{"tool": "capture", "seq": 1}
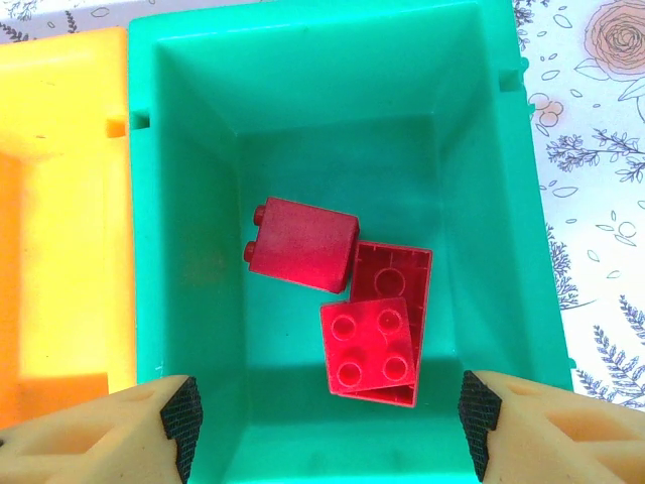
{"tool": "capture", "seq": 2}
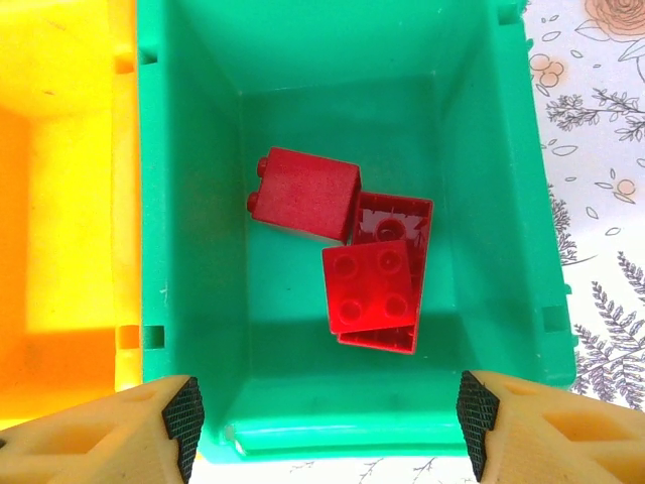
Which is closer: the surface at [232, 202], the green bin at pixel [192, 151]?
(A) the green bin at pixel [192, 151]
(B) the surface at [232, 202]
(A) the green bin at pixel [192, 151]
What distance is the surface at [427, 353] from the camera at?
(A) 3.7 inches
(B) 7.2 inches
(B) 7.2 inches
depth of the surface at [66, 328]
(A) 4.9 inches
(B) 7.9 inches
(B) 7.9 inches
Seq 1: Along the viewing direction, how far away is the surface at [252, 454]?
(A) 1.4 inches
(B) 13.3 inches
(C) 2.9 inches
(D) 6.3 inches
(D) 6.3 inches
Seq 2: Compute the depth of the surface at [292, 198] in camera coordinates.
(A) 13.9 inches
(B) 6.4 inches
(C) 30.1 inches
(B) 6.4 inches
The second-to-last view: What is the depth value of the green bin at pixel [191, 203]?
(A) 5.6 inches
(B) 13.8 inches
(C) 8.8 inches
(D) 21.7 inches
(A) 5.6 inches
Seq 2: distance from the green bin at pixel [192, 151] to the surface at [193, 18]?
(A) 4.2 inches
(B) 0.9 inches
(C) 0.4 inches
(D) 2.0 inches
(D) 2.0 inches
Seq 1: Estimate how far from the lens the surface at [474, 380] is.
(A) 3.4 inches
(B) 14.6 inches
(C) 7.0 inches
(A) 3.4 inches
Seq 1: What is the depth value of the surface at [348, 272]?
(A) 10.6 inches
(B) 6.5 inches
(B) 6.5 inches
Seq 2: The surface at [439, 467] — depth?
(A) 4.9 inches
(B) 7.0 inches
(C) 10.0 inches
(B) 7.0 inches
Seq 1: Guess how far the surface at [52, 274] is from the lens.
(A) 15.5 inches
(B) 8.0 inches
(B) 8.0 inches
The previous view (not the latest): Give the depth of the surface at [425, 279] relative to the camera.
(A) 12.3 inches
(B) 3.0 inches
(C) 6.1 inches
(C) 6.1 inches
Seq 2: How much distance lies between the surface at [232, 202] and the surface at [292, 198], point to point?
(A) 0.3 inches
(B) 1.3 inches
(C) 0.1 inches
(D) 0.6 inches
(B) 1.3 inches
